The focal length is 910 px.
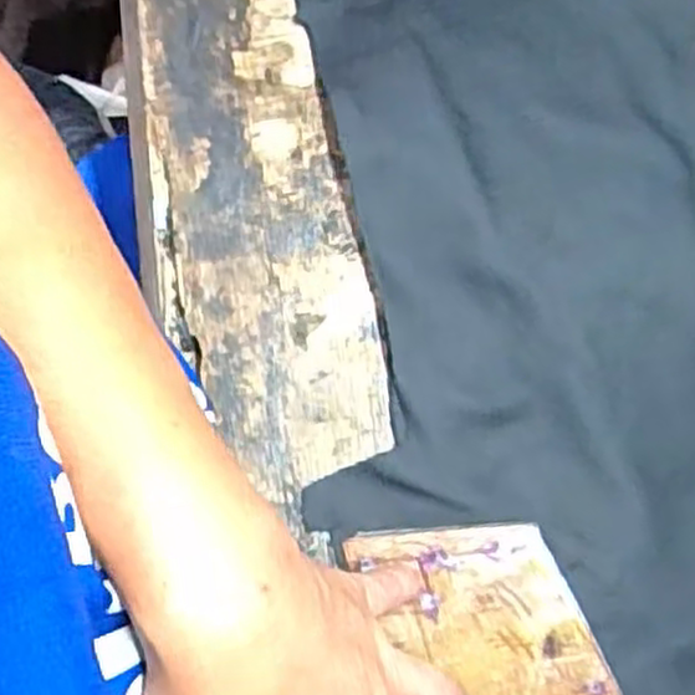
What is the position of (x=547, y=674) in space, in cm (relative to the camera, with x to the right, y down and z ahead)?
(7.3, 12.1, 34.8)

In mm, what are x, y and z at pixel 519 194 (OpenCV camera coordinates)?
(68, -61, 371)

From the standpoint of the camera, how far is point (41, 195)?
25.8 cm

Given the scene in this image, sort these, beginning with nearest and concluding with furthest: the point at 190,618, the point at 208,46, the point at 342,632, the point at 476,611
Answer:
the point at 190,618, the point at 342,632, the point at 476,611, the point at 208,46

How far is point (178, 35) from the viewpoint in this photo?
38.9 centimetres

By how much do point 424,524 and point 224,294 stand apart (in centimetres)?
12.1

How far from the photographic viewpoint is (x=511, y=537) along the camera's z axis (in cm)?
35.5

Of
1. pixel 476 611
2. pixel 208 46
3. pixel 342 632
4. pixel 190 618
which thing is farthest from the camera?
pixel 208 46

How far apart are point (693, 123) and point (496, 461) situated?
0.156 m

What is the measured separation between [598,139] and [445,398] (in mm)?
121

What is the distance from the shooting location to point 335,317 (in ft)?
1.223

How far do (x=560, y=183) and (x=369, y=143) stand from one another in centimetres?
7.8

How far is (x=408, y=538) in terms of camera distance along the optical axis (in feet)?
1.168

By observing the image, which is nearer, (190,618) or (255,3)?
(190,618)

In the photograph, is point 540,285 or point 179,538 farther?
point 540,285

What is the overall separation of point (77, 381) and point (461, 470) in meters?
0.169

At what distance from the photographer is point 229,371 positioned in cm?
36.4

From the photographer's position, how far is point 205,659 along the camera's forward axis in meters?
0.239

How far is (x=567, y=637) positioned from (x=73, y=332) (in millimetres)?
217

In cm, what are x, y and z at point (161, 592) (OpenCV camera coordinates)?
(-4.9, 6.4, 23.5)

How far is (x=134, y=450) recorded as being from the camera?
242 mm

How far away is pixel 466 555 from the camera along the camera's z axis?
0.355 metres

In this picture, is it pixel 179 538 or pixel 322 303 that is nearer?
pixel 179 538
